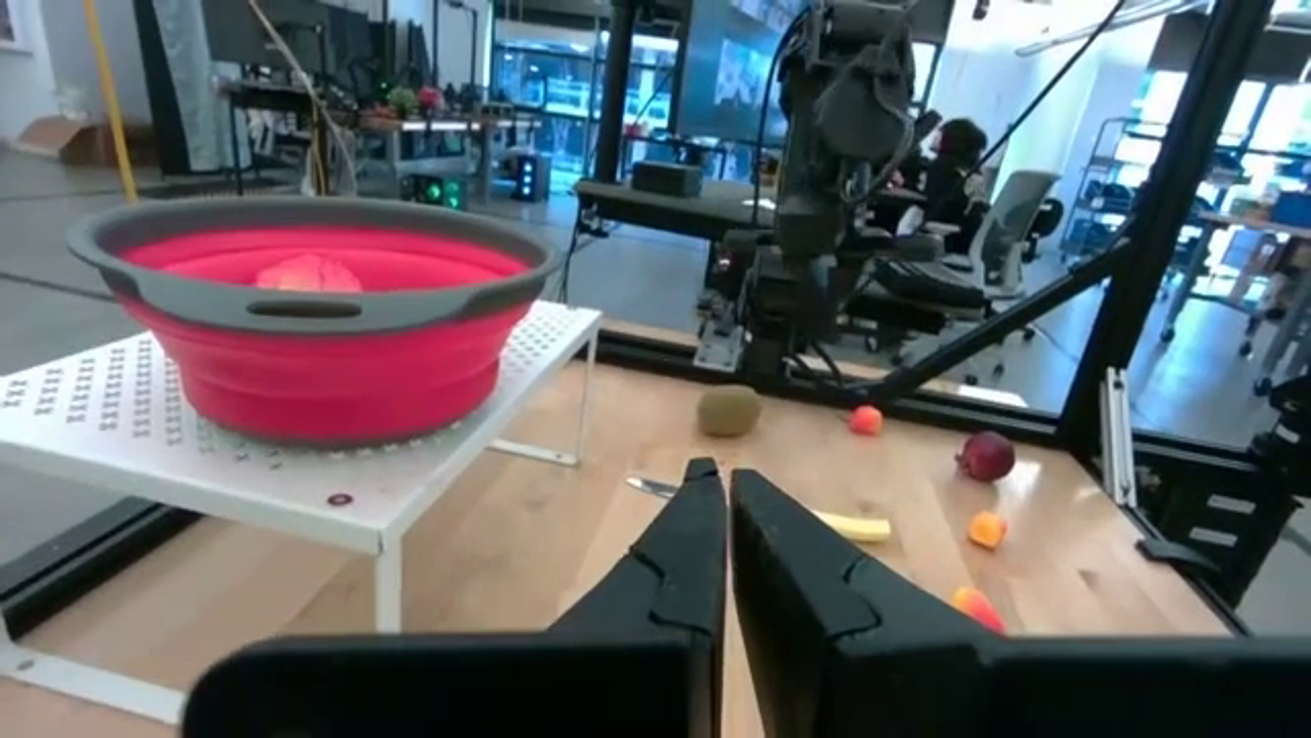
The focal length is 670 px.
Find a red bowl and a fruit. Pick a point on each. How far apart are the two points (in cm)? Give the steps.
Red bowl: at (312, 367), depth ≈ 24.5 cm
Fruit: at (986, 460), depth ≈ 64.7 cm
Offset in the image plane ≈ 45.6 cm
Depth offset = 64.7 − 24.5 = 40.2 cm
Distance = √(offset in the image plane² + depth offset²) = √(45.6² + 40.2²) = 60.8 cm
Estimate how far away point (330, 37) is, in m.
4.26
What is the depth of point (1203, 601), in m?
0.51
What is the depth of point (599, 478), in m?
0.57
